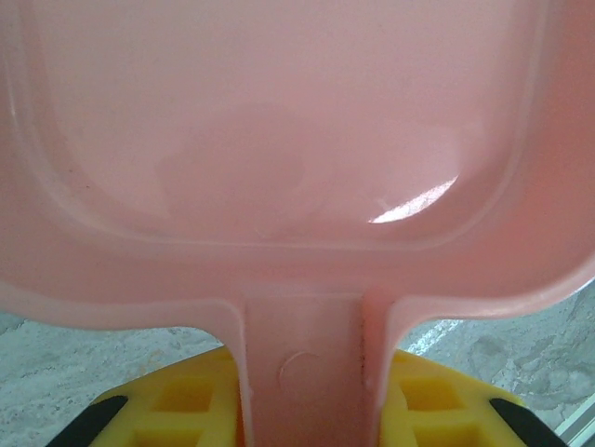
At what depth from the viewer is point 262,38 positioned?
84 mm

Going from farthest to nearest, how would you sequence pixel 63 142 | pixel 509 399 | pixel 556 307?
pixel 556 307
pixel 63 142
pixel 509 399

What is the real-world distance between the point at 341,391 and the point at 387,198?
49 mm

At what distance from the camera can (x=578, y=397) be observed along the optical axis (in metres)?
0.263

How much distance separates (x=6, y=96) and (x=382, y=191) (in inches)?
3.54

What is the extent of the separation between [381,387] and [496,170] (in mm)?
64

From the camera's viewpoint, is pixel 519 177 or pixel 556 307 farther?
pixel 556 307

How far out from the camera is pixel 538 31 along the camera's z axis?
0.294 ft

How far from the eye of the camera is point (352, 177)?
0.094 metres

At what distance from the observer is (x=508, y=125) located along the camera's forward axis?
0.093 m

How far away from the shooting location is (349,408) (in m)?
0.067

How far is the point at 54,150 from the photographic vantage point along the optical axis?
3.29 inches

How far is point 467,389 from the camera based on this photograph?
0.212 ft

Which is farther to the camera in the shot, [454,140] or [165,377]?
[454,140]

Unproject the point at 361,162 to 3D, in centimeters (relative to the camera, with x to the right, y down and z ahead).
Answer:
(1.5, -1.6, 9.4)

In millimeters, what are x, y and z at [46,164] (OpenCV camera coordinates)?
(-59, -14, 83)

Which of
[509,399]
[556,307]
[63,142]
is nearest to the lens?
[509,399]

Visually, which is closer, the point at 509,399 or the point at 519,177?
the point at 509,399

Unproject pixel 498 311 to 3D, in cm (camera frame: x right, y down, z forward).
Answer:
(3.5, 1.5, 6.4)

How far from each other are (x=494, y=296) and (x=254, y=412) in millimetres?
48

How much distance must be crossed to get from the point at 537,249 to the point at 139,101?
94 mm

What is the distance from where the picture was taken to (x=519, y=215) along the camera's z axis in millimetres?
87
